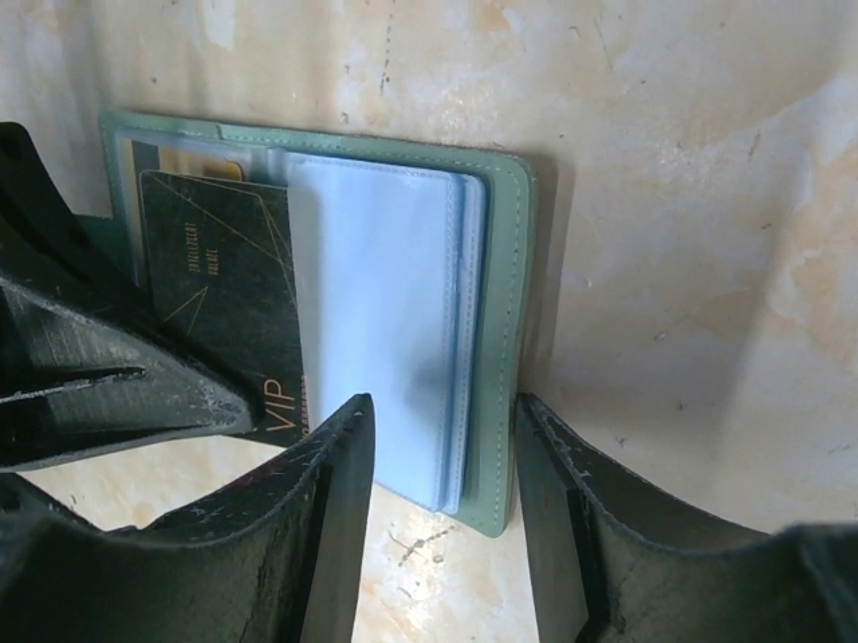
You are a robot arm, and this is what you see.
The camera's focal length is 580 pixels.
In the photo, the black credit card is found to the left of the gripper.
Ignoring sideways offset, the black credit card is ahead of the fingertips along the gripper's axis by 2.2 inches.
